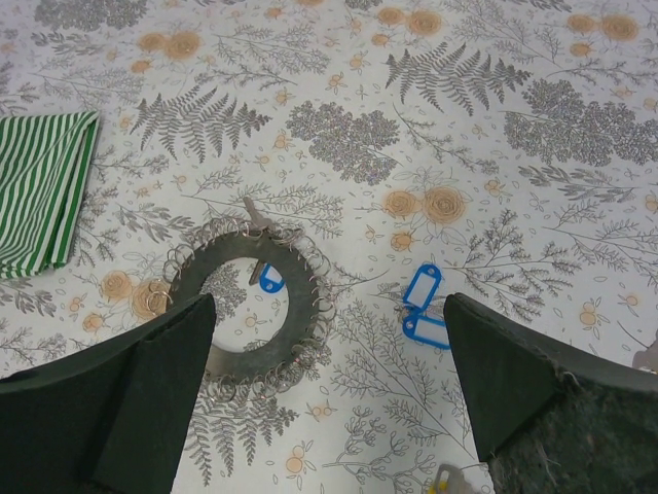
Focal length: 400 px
Need the left-right offset of the soft green striped cloth seen at (x=46, y=149) wrt the fingertips.
(A) left: 12 inches
(B) right: 12 inches
-> A
How much reach is still needed along the approach axis to get level with the soft green striped cloth seen at (x=46, y=149)?
(A) 24 inches
(B) 11 inches
-> B
